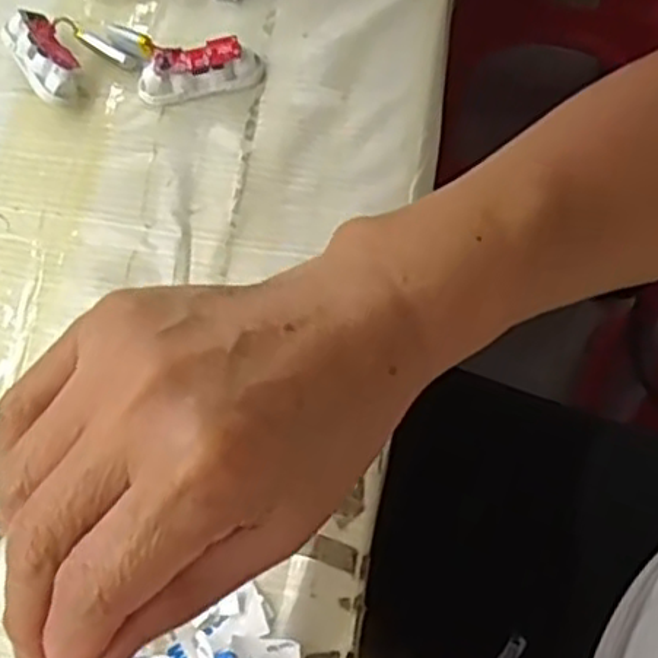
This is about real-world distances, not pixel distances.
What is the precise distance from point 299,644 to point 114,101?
0.924 ft

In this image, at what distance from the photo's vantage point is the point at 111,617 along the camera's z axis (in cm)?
20.8

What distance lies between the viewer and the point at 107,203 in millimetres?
420

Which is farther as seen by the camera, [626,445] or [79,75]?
[626,445]

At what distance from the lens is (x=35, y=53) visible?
1.438 ft

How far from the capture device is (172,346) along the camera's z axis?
21.9 centimetres

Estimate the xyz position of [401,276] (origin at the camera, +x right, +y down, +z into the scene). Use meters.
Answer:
(0.021, -0.015, 0.258)

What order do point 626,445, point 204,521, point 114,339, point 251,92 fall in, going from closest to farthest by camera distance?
point 204,521 < point 114,339 < point 251,92 < point 626,445

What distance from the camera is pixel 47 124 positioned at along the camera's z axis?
442 mm

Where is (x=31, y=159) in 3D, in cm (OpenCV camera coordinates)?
(-14.8, -8.4, 43.3)

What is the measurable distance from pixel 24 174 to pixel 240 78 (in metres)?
0.118

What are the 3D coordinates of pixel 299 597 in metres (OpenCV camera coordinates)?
(-0.011, 0.102, 0.334)

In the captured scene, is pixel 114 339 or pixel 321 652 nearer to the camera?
pixel 114 339

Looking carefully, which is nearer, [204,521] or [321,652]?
[204,521]

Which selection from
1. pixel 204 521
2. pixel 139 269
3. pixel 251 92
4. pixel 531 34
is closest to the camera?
pixel 204 521

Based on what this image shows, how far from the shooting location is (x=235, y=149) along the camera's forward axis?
432 millimetres

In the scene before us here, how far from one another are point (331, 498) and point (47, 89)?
0.961 feet

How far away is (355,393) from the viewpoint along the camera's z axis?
23.8 cm

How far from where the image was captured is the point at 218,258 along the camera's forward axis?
40.4 centimetres

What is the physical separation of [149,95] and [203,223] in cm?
8.1

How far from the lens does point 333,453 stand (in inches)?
9.13

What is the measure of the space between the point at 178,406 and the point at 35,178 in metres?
0.266

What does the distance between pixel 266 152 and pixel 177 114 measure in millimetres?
53
